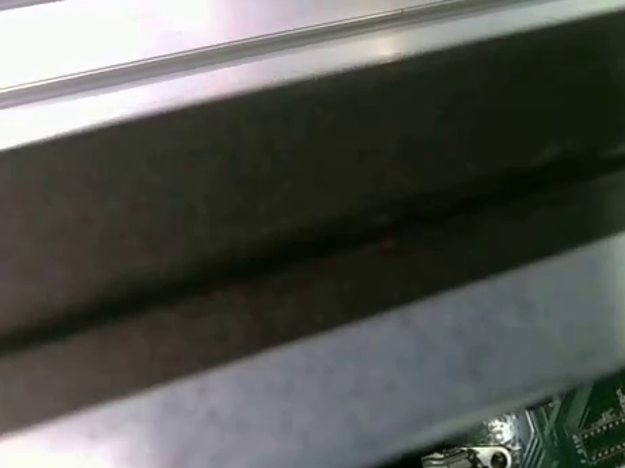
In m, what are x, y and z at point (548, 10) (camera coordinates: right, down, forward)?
(0.100, -0.095, 0.220)

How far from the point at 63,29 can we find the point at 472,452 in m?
0.203

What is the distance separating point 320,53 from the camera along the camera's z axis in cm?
20.7

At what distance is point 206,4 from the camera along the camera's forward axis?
208 millimetres

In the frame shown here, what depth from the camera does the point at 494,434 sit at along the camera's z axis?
6.72 inches

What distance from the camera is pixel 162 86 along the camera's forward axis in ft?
0.655

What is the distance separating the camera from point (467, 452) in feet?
0.547

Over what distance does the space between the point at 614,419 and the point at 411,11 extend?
171mm

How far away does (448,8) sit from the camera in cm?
21.6

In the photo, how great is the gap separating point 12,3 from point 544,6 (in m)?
0.206

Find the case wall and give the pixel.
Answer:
[331,223]

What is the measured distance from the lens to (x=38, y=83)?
19.5 cm

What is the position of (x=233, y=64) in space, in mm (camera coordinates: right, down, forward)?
(-29, -63, 204)

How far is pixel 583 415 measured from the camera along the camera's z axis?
0.176 meters
